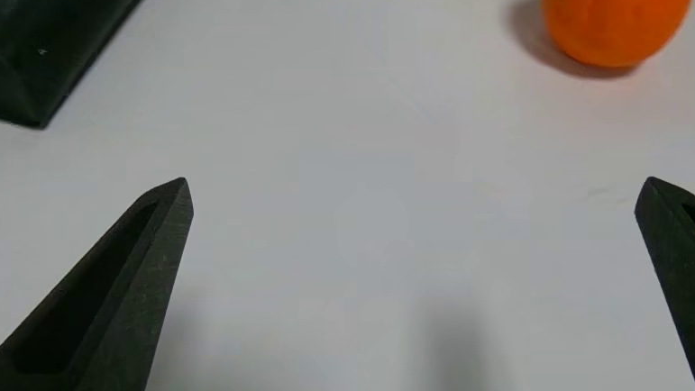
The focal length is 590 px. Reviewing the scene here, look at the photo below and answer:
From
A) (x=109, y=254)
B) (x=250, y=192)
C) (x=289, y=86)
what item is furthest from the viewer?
(x=289, y=86)

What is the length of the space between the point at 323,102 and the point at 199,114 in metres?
0.06

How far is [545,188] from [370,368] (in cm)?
11.7

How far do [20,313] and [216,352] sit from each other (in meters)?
0.07

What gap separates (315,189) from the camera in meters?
0.25

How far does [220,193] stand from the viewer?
25.0 centimetres

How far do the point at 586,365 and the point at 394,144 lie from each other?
12.6 cm

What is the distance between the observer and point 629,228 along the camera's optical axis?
0.24 metres

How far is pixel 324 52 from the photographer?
0.32m

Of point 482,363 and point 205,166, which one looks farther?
point 205,166

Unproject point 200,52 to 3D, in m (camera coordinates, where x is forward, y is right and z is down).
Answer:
(0.312, -0.077, -0.075)

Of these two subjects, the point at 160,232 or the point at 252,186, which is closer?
the point at 160,232

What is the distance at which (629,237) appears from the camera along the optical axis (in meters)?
0.24

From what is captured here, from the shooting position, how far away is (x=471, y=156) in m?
0.27

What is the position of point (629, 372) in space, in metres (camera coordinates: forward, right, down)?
(0.202, 0.100, 0.063)

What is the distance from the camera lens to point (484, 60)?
31.9cm

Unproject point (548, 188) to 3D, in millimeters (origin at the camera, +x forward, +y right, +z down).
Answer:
(259, 90, -3)

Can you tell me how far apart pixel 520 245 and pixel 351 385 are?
0.303 feet

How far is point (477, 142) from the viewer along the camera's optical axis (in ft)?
0.91

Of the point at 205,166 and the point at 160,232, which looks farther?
the point at 205,166

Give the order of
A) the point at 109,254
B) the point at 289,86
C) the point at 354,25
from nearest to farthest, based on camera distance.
the point at 109,254 < the point at 289,86 < the point at 354,25

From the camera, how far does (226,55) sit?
0.31 m

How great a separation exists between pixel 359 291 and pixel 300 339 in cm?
2.9
